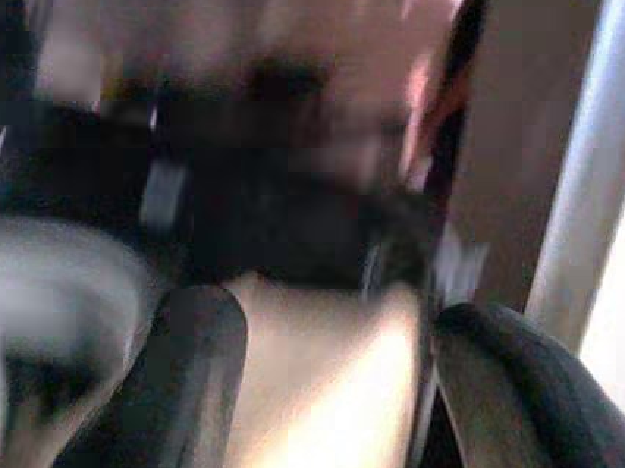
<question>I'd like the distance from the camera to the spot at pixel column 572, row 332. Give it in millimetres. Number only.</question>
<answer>435</answer>
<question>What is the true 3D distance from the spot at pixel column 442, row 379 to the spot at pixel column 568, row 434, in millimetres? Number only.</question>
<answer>38</answer>
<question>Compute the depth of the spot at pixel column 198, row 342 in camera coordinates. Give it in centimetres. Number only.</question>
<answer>7.6</answer>
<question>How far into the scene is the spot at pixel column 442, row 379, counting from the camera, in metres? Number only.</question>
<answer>0.101</answer>
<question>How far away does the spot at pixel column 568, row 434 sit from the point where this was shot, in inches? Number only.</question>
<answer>2.5</answer>
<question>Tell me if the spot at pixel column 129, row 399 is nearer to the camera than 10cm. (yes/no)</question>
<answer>yes</answer>
